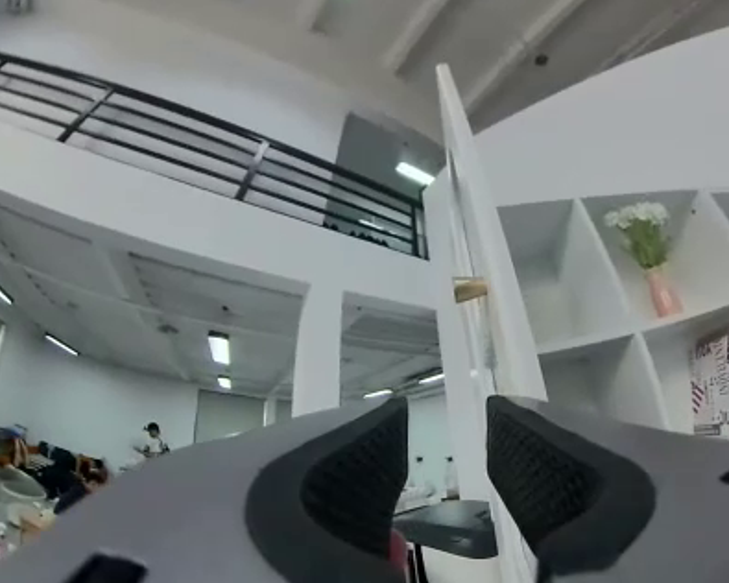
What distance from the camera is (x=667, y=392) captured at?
412 millimetres

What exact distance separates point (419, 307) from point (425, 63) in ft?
10.39

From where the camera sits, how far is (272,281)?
180.5 cm

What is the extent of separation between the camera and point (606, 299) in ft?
1.31

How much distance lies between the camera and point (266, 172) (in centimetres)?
221.0

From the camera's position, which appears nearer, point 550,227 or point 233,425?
point 550,227

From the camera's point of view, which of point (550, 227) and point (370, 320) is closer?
point (550, 227)

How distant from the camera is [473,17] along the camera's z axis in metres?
2.22

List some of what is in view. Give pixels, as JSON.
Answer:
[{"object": "door", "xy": [471, 312]}]

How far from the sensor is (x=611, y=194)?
425 millimetres

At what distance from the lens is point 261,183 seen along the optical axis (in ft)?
7.09

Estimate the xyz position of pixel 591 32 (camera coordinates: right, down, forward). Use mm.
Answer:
(2624, -3301, 1830)

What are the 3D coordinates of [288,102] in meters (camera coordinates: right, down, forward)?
(-0.892, -1.938, 2.613)

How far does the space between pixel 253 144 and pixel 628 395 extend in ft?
9.13

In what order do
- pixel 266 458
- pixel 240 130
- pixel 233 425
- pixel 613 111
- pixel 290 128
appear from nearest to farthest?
pixel 266 458
pixel 613 111
pixel 240 130
pixel 290 128
pixel 233 425

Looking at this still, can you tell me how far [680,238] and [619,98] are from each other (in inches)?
37.52

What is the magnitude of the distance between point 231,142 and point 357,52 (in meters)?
2.22

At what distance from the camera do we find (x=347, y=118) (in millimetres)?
3166
